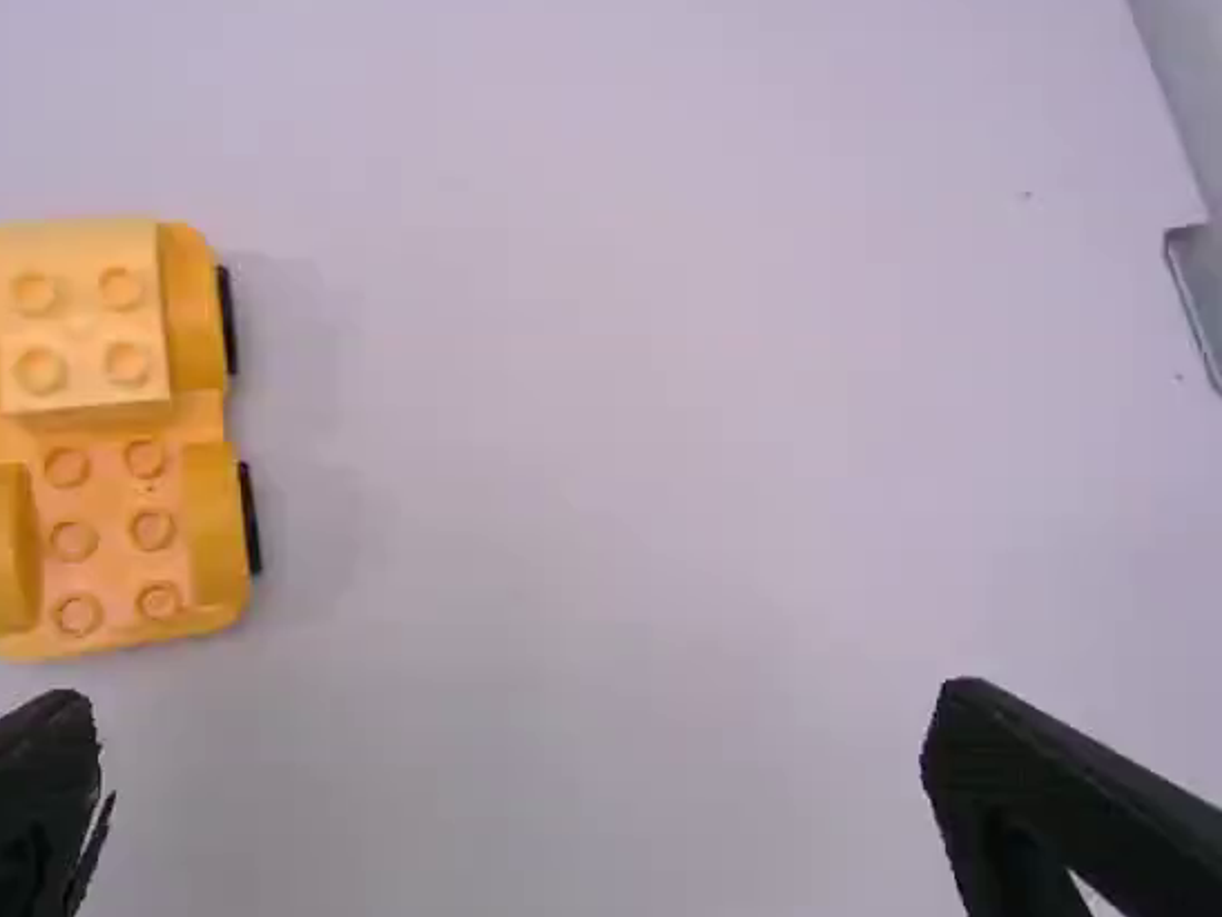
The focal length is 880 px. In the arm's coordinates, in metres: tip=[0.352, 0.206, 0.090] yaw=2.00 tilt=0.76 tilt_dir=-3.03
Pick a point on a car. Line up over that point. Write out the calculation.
Car: at (99, 523)
Going straight down, the gripper lands at: (369, 686)
Offset right in the image ≈ -0.062 m
Offset up in the image ≈ 0.036 m
Image right, in the arm's axes = (cos(yaw), sin(yaw)) = (cos(2.00), sin(2.00)) = (-0.416, 0.909)
Image up, in the arm's axes = (-sin(yaw), cos(yaw)) = (-0.909, -0.416)
Move = offset right · image right + offset up · image up = -0.062 · (-0.416, 0.909) + 0.036 · (-0.909, -0.416) = (-0.007, -0.071) m
Target = tip + move = (0.352, 0.206) + (-0.007, -0.071) = (0.345, 0.135) m
Length of the move = √((-0.007)² + (-0.071)²) = 0.071 m
Lined up to begin with (within 0.02 m)? 0.071 ≥ 0.02, so no
